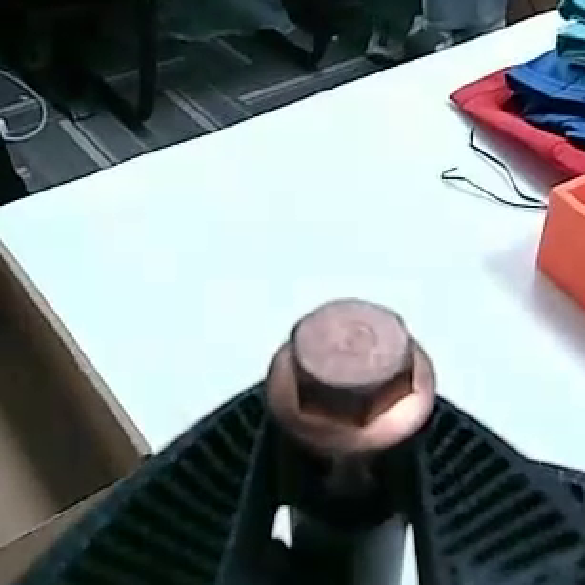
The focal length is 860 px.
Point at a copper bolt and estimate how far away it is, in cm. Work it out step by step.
Location: (347, 383)
Edge pixels: (284, 427), (411, 338)
Span in the image = sqrt((411 - 284)**2 + (427 - 338)**2) = 155 px
Real span ~ 2.1 cm
Depth = focal length * real span / span in the image = 860 * 2.1 / 155 = 11.7 cm
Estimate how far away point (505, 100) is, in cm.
56.9
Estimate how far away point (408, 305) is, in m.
0.433
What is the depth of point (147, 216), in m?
0.476
